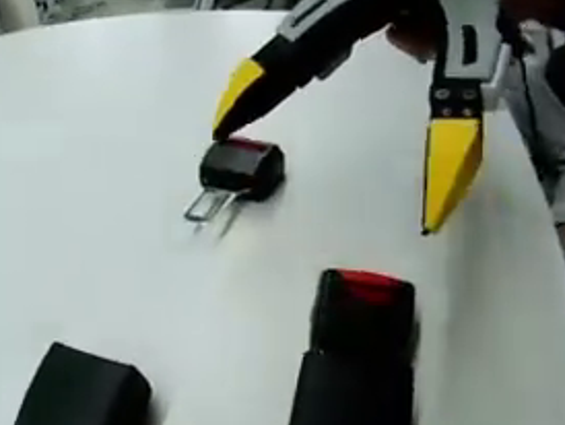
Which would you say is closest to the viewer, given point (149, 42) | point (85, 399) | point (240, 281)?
point (85, 399)

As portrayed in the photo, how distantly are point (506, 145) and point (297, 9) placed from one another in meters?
0.248

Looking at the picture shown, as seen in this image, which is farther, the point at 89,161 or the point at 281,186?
the point at 89,161

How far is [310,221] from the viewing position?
11.10 inches

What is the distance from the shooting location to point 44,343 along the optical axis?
8.20 inches

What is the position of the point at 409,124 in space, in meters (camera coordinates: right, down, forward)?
(0.116, -0.081, 0.382)

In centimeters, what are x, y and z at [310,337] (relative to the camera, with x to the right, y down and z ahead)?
(1.4, 6.0, 20.5)

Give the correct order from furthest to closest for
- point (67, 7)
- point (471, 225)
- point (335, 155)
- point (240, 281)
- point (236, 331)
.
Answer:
point (67, 7)
point (335, 155)
point (471, 225)
point (240, 281)
point (236, 331)

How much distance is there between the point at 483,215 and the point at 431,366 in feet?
0.442

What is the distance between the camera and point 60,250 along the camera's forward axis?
263 mm

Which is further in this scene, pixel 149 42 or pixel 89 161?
pixel 149 42

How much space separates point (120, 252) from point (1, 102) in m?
0.366

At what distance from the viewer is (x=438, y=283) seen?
244 millimetres

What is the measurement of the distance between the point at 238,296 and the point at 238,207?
76 mm

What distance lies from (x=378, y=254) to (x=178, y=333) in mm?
127

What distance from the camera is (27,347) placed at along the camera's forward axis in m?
0.205

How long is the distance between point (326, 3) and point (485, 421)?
0.229m

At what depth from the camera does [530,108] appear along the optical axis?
2.550ft

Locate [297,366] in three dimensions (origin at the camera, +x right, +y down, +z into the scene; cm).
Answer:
(0.8, 7.5, 20.4)

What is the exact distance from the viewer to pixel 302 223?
0.921ft

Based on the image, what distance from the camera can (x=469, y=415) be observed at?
0.594ft

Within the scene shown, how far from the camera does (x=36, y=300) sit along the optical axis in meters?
0.231

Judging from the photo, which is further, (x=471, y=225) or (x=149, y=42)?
(x=149, y=42)
